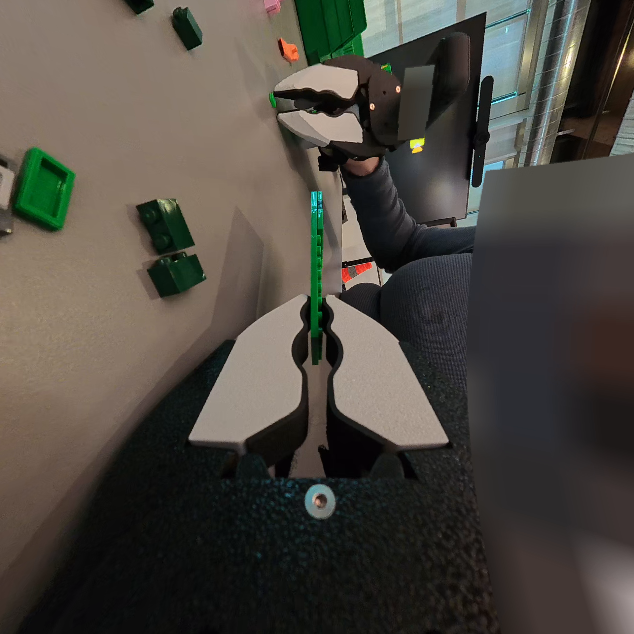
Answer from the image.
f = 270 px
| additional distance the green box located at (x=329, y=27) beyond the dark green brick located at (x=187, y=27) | 16.3 in |
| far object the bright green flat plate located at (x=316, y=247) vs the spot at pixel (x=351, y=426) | the bright green flat plate located at (x=316, y=247) |
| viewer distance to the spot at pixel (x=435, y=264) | 14.3 in |
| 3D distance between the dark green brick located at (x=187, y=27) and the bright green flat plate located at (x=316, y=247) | 4.4 in |
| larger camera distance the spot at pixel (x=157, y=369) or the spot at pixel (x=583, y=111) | the spot at pixel (x=583, y=111) |
